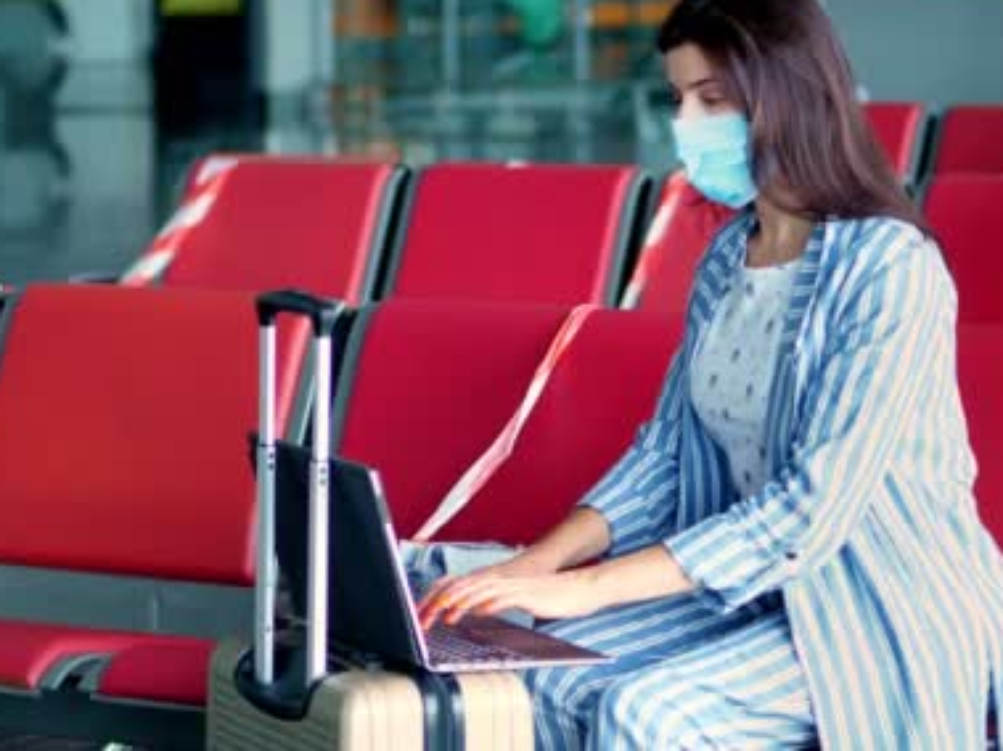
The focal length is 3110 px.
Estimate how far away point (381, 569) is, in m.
3.664
